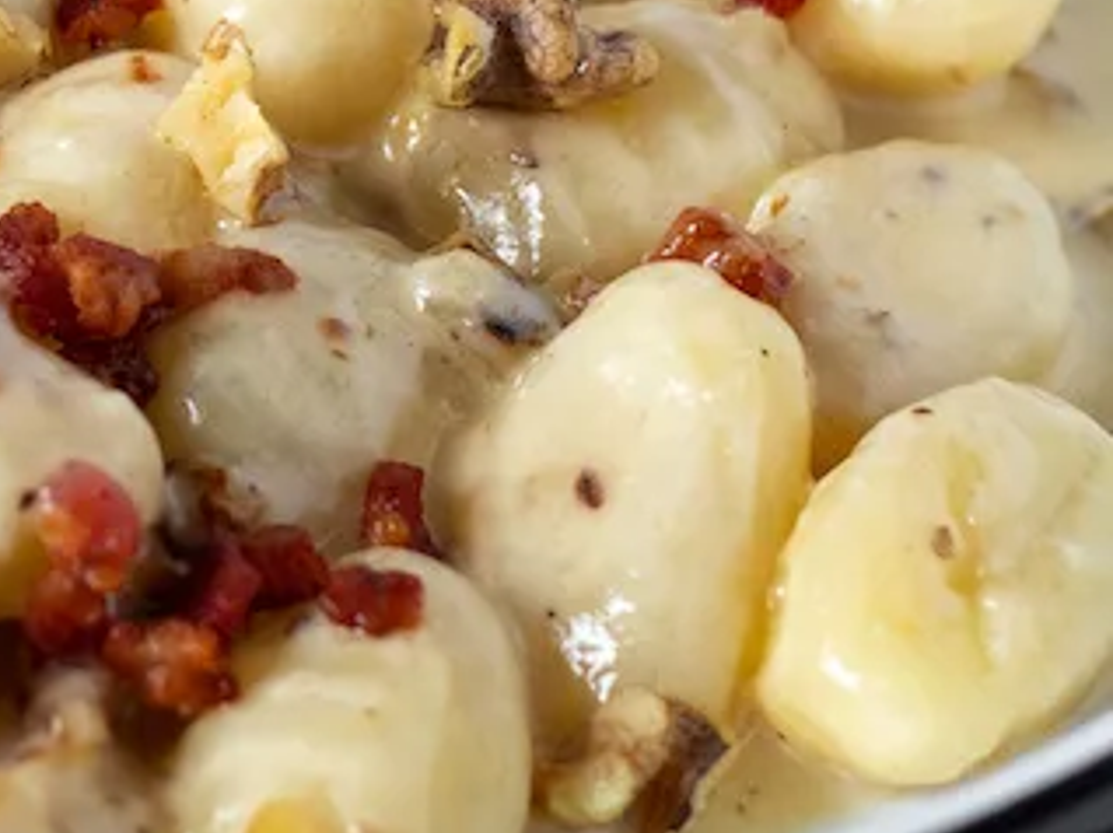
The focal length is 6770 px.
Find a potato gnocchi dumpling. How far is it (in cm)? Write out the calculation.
Pixel: (642, 495)
Edges: (579, 726), (687, 267)
Span in pixels = √((687 − 579)² + (726 − 267)²) = 472 px
Physical span ≈ 2.8 cm
Depth = focal length × physical span / span in pixels = 6770 × 2.8 / 472 = 40.2 cm
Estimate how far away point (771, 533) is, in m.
0.41
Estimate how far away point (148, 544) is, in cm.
39.9
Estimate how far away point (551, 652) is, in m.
0.41
